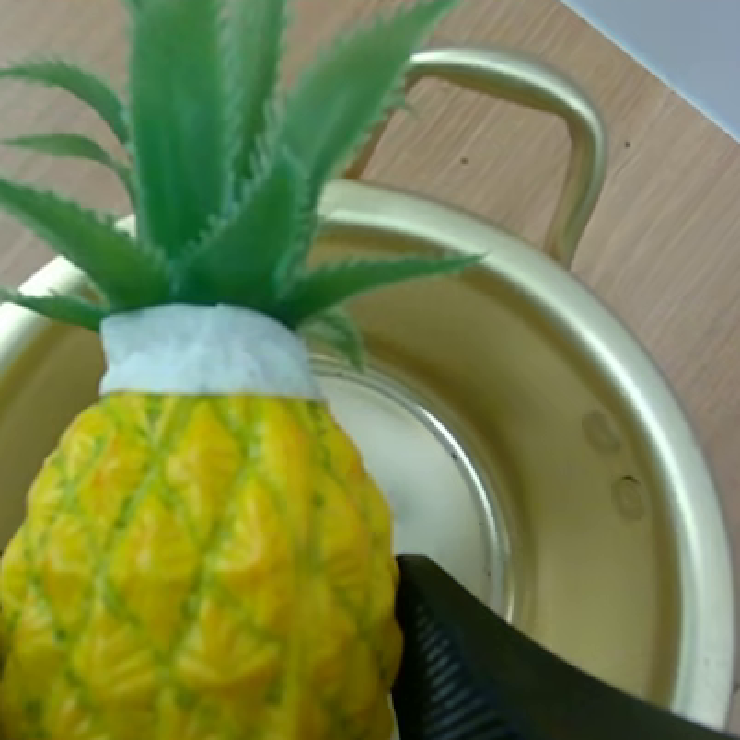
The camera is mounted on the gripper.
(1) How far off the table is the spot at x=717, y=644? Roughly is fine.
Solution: 75 mm
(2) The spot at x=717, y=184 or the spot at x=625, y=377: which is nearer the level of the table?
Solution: the spot at x=717, y=184
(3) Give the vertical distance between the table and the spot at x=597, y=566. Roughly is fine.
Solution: 47 mm
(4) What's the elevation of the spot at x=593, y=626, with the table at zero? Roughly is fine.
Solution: 45 mm
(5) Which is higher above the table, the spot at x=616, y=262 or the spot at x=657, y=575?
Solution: the spot at x=657, y=575
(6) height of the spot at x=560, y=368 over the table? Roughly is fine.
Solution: 67 mm
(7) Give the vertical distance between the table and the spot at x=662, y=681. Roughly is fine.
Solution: 68 mm
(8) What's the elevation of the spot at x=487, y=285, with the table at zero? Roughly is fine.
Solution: 71 mm
